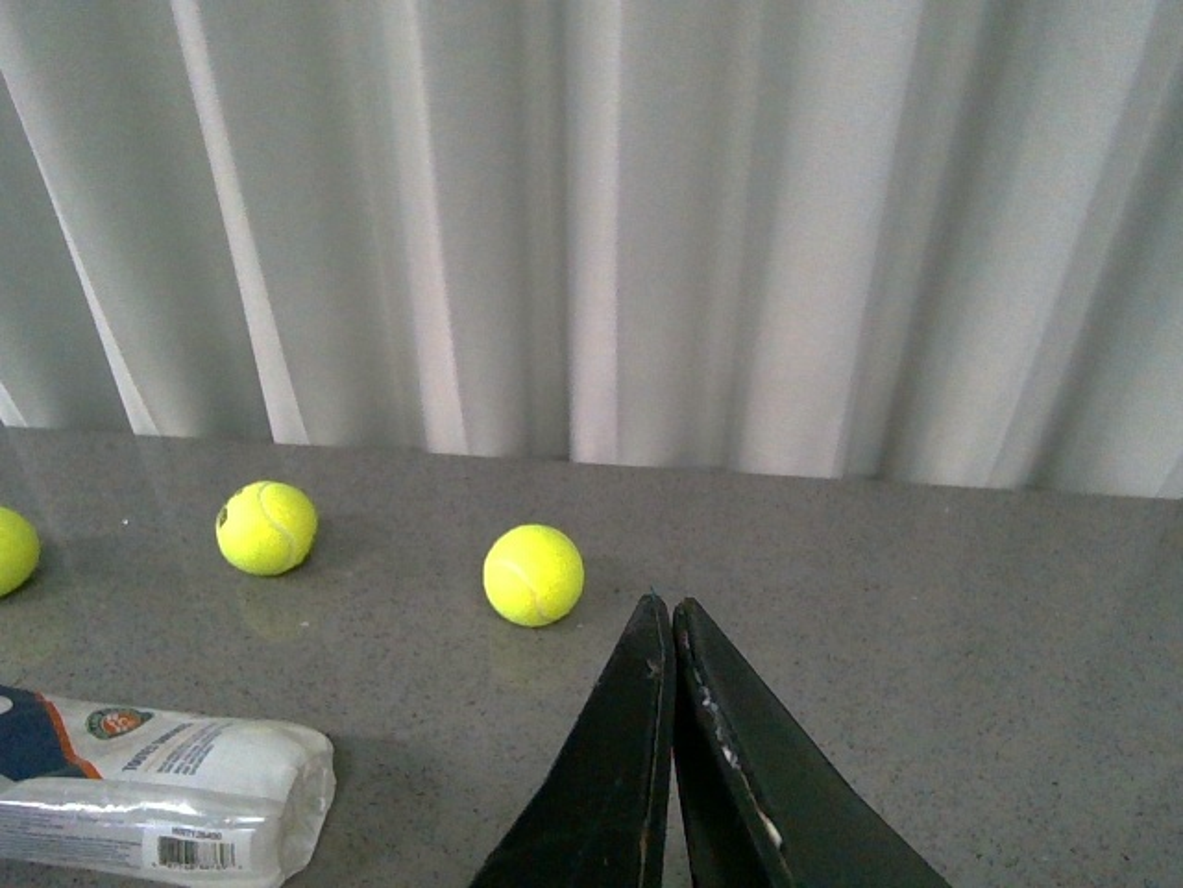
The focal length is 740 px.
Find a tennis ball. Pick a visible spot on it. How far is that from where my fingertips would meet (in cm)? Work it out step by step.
Where the fingertips would meet: pixel (650, 618), depth ~ 10.0 cm
Tennis ball: pixel (531, 565), depth ~ 48.5 cm
Ahead = object depth - fingertip depth = 48.5 - 10.0 = 38.5 cm
Right of the fingertips ~ -4.8 cm
Down from the fingertips ~ 5.1 cm
Straight-line distance = sqrt(ahead**2 + right**2 + down**2) = sqrt(38.5**2 + (-4.8)**2 + 5.1**2) = 39.1 cm
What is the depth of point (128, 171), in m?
0.611
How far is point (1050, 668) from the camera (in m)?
0.483
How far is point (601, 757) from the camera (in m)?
0.069
